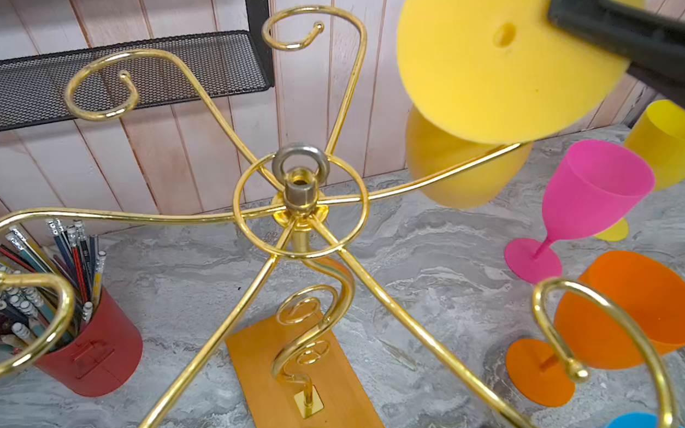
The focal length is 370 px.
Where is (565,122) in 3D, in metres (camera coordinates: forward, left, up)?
(0.153, -0.083, 0.032)

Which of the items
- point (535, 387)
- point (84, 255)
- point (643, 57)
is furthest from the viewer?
point (535, 387)

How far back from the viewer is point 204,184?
1.825 ft

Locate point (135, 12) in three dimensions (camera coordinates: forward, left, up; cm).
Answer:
(38.5, 22.4, 20.1)

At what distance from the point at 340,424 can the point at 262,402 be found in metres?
0.087

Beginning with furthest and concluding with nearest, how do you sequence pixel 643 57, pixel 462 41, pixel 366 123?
pixel 366 123
pixel 462 41
pixel 643 57

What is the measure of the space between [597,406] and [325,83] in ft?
1.613

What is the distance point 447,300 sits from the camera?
49.8 cm

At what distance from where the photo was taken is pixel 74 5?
36.0 centimetres

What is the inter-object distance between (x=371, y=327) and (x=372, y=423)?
11.2 centimetres

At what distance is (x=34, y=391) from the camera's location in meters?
0.374

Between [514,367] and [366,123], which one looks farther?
[366,123]

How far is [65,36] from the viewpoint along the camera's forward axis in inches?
14.62

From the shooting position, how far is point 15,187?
44.7 centimetres

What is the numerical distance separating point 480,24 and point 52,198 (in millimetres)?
563

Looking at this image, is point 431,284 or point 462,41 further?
point 431,284

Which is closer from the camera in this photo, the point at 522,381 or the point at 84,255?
the point at 84,255

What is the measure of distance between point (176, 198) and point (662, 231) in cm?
74.2

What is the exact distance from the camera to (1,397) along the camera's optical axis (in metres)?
0.367

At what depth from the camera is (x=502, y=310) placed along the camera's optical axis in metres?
0.498

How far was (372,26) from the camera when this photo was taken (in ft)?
1.639

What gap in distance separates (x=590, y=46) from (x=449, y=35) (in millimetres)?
49

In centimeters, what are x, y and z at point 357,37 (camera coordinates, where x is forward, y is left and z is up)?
(50.2, -1.5, 21.4)
